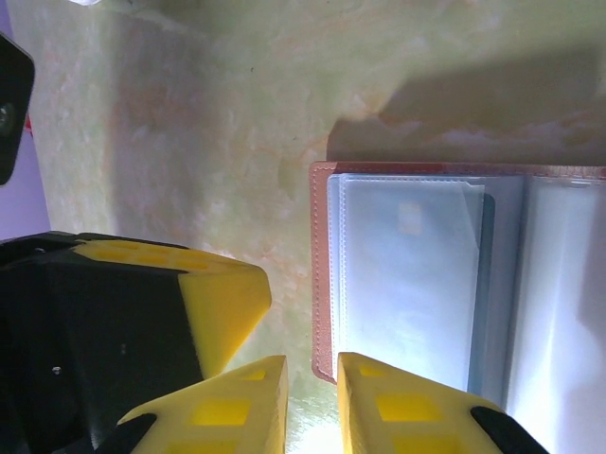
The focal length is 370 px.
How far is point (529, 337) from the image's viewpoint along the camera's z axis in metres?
0.108

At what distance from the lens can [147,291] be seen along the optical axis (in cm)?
10.1

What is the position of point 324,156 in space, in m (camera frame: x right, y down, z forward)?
(0.008, -0.031, 0.163)

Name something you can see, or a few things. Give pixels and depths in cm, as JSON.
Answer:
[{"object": "credit card", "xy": [485, 285], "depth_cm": 11.2}]

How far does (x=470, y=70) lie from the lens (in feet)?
0.383

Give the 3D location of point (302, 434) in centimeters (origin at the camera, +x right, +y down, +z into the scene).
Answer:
(-0.2, 11.9, 21.0)

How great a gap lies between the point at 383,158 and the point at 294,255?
7.0 centimetres

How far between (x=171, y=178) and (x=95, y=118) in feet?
0.434

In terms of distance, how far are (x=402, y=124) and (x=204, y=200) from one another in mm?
139

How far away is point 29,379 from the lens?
0.323ft

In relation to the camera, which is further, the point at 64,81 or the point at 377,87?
the point at 64,81

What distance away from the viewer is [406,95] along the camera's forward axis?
5.20 inches

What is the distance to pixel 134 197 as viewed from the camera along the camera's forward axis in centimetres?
29.8

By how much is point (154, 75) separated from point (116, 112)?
70mm

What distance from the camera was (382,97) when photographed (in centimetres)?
13.9

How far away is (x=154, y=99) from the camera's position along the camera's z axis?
0.816 feet

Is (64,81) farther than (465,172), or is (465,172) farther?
(64,81)

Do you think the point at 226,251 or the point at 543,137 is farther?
the point at 226,251
